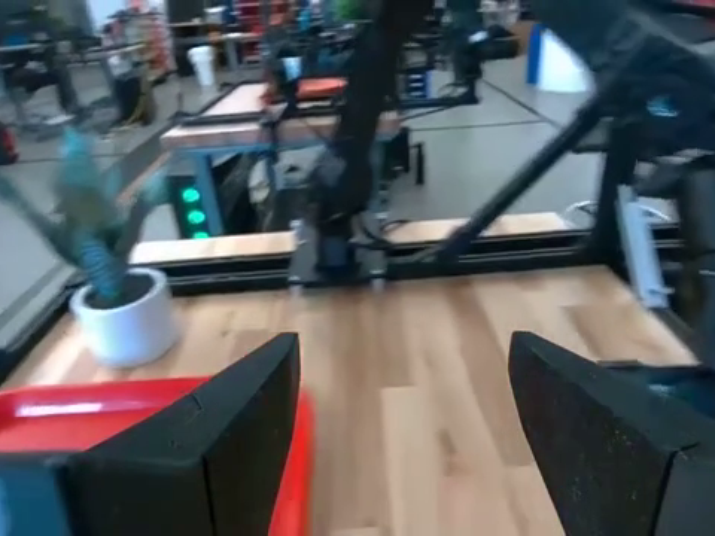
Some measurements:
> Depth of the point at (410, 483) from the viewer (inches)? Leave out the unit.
14.8
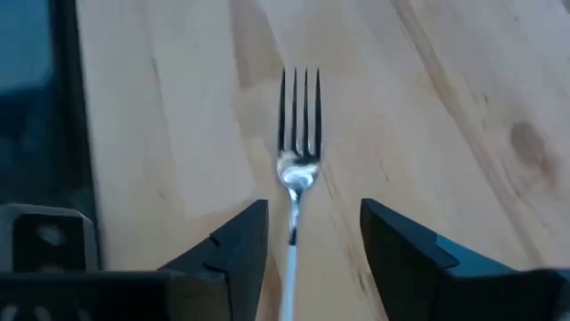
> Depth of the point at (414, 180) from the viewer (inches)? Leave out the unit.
6.2
